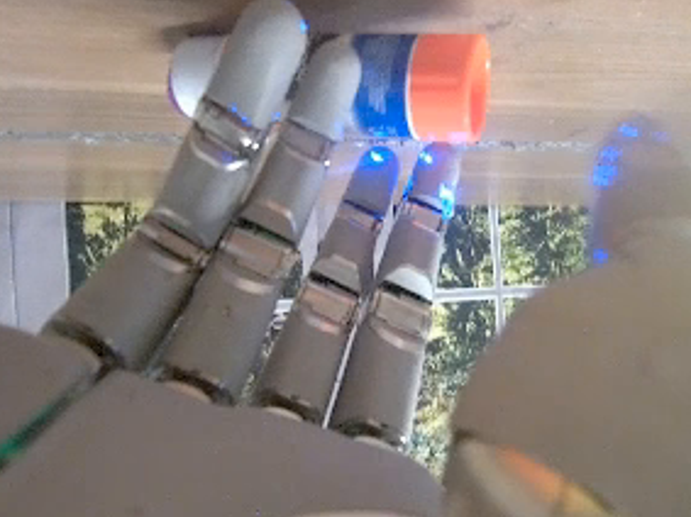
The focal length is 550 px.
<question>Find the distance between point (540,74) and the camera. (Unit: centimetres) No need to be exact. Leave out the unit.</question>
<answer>21</answer>
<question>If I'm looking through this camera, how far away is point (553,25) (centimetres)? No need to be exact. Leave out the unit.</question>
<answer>17</answer>
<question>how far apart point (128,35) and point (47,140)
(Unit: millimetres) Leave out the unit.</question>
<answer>164</answer>
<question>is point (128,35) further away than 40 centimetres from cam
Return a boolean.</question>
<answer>false</answer>
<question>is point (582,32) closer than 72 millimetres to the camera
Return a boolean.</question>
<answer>false</answer>
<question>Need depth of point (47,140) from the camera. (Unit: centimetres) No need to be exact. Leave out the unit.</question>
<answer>32</answer>
